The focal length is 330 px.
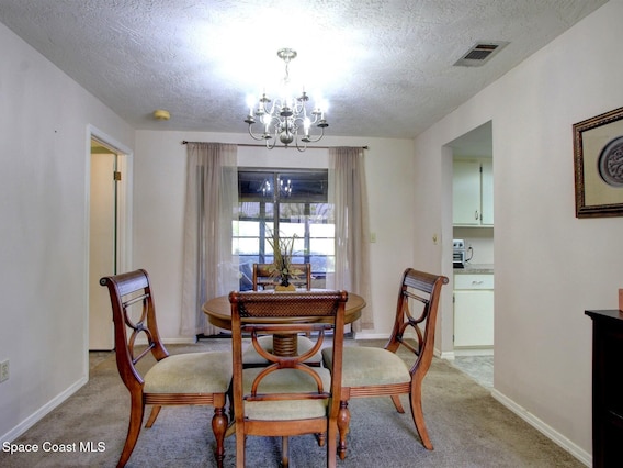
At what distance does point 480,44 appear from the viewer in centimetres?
207

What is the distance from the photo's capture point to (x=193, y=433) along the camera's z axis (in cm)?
200

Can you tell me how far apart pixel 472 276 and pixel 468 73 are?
2.02m

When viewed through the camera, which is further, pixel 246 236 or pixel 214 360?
pixel 246 236

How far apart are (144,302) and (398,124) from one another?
295cm

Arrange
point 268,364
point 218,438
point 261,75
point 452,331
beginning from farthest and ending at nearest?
point 452,331 → point 261,75 → point 268,364 → point 218,438

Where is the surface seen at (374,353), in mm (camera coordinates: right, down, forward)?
(366, 695, 1931)

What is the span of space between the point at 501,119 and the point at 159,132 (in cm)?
343

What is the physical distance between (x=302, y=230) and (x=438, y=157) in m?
1.72

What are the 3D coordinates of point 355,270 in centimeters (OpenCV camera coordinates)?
(52, 43, 387)

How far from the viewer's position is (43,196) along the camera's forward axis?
2.22m

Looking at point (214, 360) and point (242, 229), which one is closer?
point (214, 360)

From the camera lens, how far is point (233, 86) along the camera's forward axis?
104 inches

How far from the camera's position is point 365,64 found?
2.29 metres

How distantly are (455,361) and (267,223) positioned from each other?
8.26ft

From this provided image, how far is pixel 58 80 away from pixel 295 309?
8.28 feet

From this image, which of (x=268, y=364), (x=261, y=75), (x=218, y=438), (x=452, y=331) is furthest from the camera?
(x=452, y=331)

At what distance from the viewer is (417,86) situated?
2.64 meters

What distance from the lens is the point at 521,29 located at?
1909 mm

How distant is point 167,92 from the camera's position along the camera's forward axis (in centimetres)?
277

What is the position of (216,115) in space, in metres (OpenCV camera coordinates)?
(-0.95, -1.18, 3.29)

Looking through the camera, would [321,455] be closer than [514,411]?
Yes

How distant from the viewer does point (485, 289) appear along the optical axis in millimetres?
3497
